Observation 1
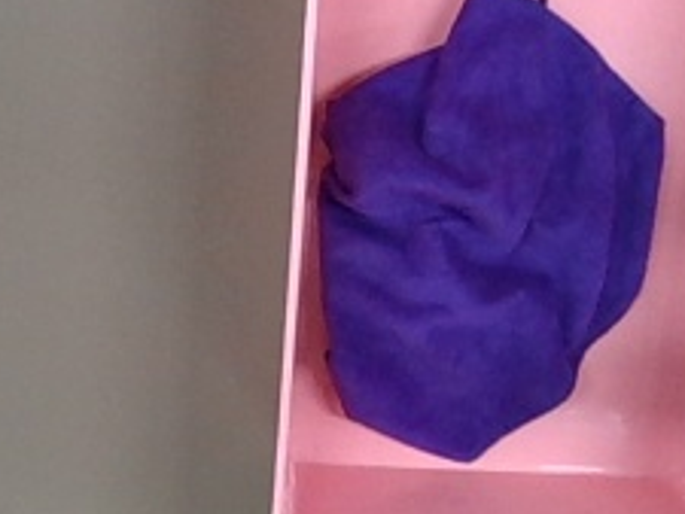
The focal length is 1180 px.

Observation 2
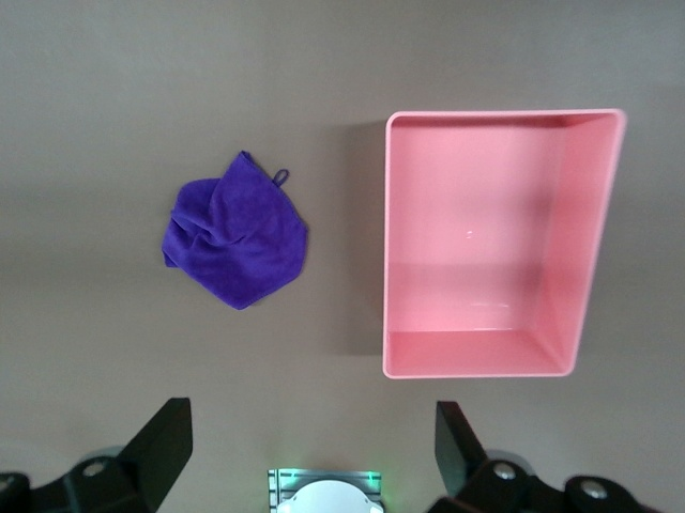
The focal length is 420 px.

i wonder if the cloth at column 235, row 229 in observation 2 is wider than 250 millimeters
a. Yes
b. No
b. No
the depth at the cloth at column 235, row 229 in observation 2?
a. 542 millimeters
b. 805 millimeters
a. 542 millimeters
